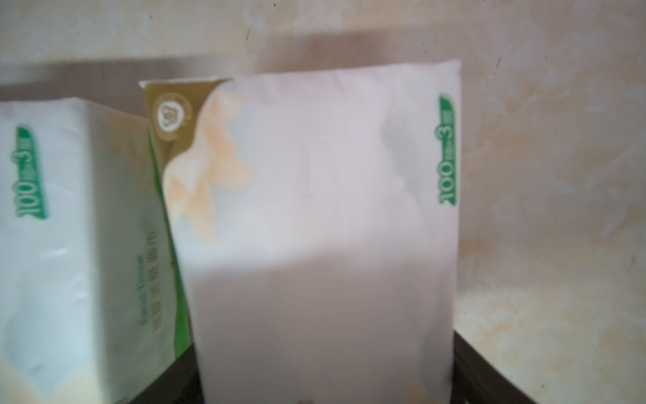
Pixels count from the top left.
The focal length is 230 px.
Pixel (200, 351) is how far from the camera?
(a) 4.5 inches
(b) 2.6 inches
b
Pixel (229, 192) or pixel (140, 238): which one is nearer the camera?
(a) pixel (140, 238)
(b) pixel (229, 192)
b
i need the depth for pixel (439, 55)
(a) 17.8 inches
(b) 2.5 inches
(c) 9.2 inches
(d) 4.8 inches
d
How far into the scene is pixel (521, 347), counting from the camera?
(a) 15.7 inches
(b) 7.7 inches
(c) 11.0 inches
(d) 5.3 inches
d
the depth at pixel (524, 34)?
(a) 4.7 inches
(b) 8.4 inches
a
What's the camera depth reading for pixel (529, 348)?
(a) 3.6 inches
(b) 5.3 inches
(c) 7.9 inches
b
